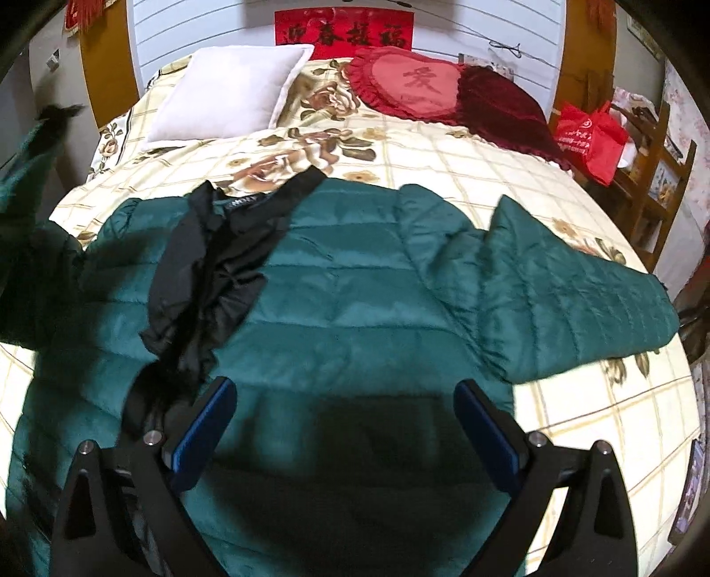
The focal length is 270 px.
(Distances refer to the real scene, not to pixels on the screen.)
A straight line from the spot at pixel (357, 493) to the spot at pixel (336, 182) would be 280 mm long.
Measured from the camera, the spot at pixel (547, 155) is 608 mm away.
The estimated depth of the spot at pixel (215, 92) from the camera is 485 mm.
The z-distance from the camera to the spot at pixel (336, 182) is 276 mm.
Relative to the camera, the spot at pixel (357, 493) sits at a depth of 114 mm.
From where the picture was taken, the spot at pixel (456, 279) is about 186 mm away.
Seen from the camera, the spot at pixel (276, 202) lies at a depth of 257 mm.
